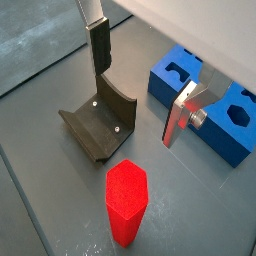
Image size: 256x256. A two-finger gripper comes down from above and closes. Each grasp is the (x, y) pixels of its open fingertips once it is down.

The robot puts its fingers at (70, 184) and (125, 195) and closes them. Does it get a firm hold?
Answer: No

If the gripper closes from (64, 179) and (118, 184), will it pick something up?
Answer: No

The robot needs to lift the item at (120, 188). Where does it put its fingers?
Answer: [[97, 197], [155, 204]]

